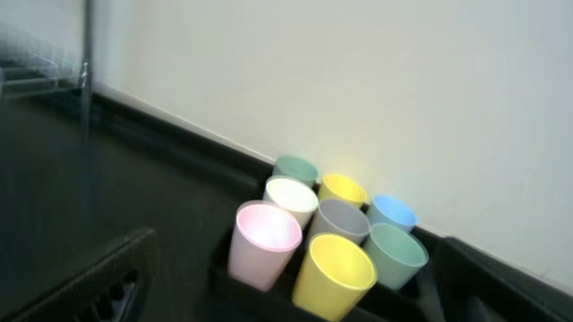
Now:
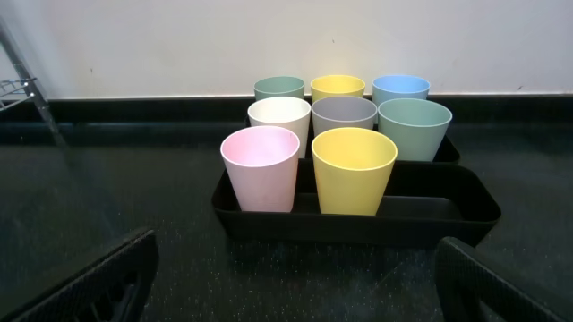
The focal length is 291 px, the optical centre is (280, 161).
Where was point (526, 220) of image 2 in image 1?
out of view
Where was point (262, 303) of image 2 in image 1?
out of view
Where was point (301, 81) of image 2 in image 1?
[316, 172]
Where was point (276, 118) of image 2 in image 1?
[285, 199]
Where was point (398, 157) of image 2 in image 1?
[372, 277]
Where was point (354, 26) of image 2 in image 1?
[374, 148]
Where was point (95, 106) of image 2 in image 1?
[131, 112]
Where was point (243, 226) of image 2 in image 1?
[227, 288]
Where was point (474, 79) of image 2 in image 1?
[454, 228]
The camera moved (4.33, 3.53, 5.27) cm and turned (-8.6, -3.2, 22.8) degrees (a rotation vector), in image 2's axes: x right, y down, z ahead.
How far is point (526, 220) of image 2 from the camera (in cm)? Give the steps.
Match in image 1: out of view, so can't triangulate
Depth by eye: about 28.8 cm
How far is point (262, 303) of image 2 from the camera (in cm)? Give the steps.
Match in image 1: out of view, so can't triangulate
Depth by eye: about 23.4 cm
